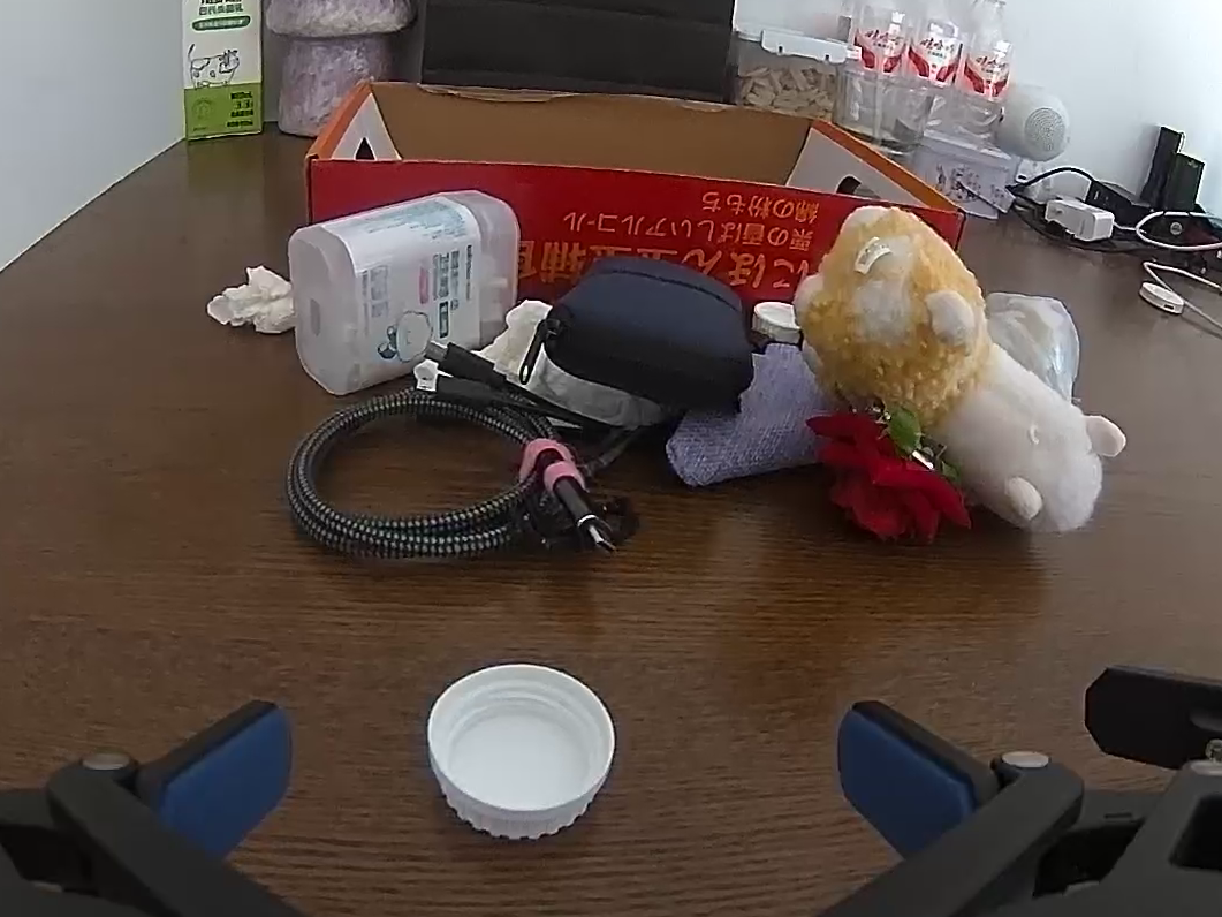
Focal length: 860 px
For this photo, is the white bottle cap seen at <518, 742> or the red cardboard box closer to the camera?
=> I'd say the white bottle cap.
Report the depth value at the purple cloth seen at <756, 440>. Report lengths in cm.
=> It's about 29.5 cm away.
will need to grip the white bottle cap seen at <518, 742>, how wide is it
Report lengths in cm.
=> Close to 4.1 cm.
